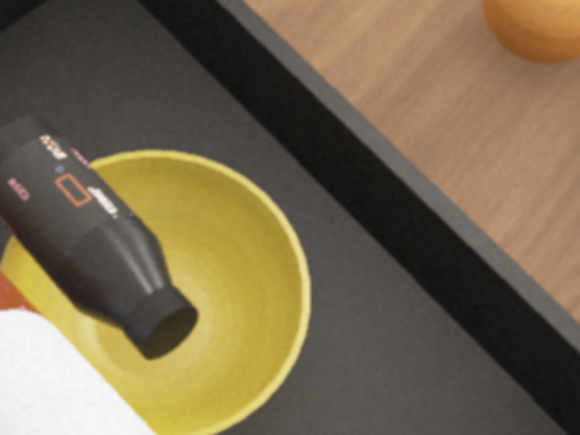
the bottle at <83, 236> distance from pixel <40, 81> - 0.17 meters
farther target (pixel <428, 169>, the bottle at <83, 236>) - pixel <428, 169>
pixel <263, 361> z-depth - 0.55 meters
